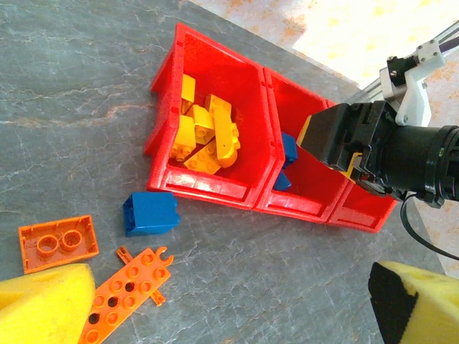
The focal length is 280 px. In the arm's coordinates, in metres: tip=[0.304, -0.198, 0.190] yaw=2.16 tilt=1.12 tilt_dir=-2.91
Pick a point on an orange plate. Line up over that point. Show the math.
Orange plate: at (131, 286)
Going straight down, the gripper lands at: (107, 314)
Offset right in the picture ~ 0.016 m
Offset up in the picture ~ 0.022 m
Picture right, in the arm's axes = (cos(yaw), sin(yaw)) = (cos(2.16), sin(2.16)) = (-0.556, 0.831)
Picture up, in the arm's axes = (-sin(yaw), cos(yaw)) = (-0.831, -0.556)
Move = offset right * picture right + offset up * picture up = 0.016 * (-0.556, 0.831) + 0.022 * (-0.831, -0.556) = (-0.027, 0.001) m
Goal = tip + move = (0.304, -0.198) + (-0.027, 0.001) = (0.277, -0.197) m
Distance to move = sqrt((-0.027)**2 + 0.001**2) = 0.027 m
Lined up to begin with (within 0.02 m)? 0.027 >= 0.02, so no
